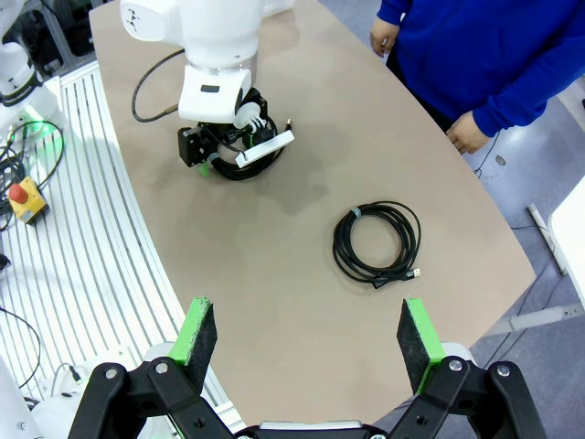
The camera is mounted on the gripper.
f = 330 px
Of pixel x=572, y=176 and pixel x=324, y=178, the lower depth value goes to pixel x=324, y=178.
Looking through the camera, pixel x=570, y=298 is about 149.7 cm away.
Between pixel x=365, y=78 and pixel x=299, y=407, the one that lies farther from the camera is pixel x=365, y=78.
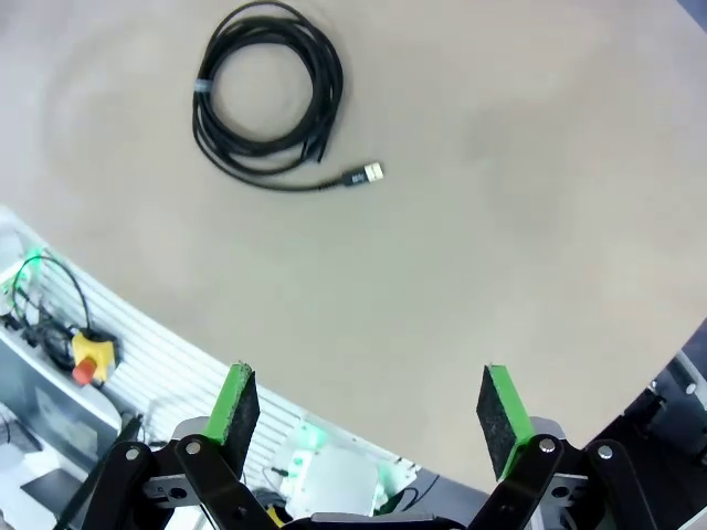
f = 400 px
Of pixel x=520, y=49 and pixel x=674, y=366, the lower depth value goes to pixel x=520, y=49.
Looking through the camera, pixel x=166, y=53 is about 30.6 cm away.
